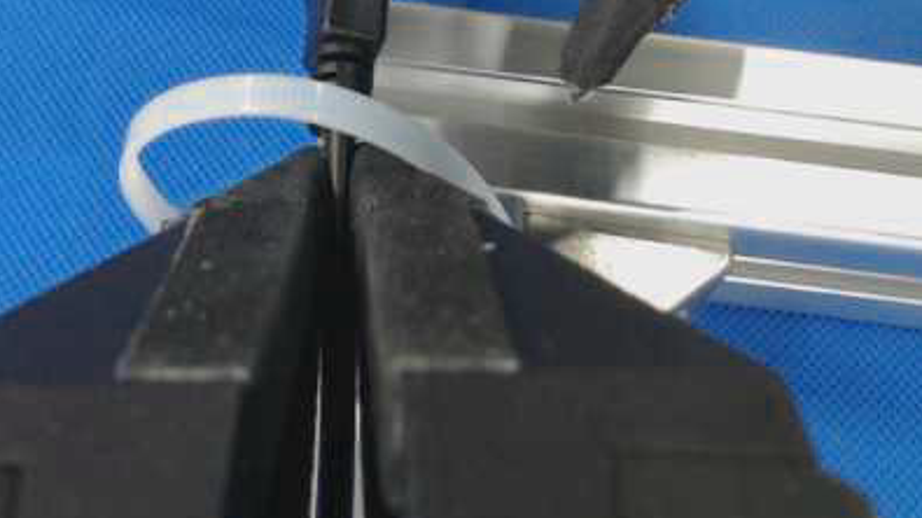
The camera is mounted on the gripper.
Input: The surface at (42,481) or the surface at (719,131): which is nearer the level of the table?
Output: The surface at (719,131).
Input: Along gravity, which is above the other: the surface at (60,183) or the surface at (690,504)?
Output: The surface at (690,504).
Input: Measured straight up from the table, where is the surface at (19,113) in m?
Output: 0.000 metres.
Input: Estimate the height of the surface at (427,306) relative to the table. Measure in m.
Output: 0.135 metres.
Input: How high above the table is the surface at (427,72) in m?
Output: 0.029 metres.
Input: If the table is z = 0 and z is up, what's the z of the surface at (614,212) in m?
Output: 0.030 metres.
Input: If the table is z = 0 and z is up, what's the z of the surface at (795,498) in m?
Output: 0.152 metres.
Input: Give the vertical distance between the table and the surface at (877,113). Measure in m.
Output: 0.031 metres.
